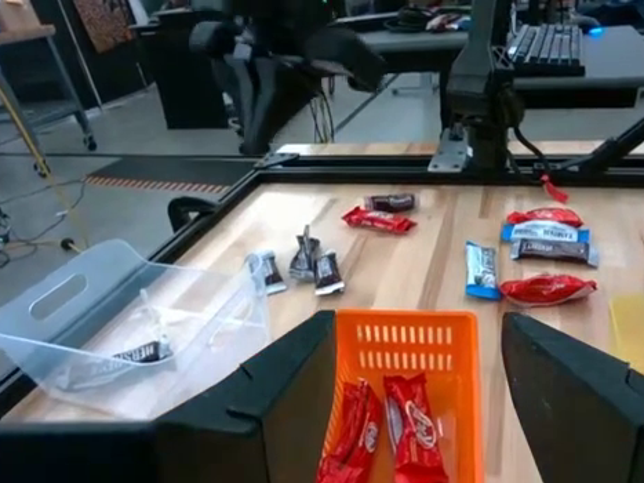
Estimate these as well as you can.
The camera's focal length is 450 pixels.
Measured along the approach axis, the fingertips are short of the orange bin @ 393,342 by 21.3 cm.
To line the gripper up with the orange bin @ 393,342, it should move 0.0 cm left and 13.2 cm down.
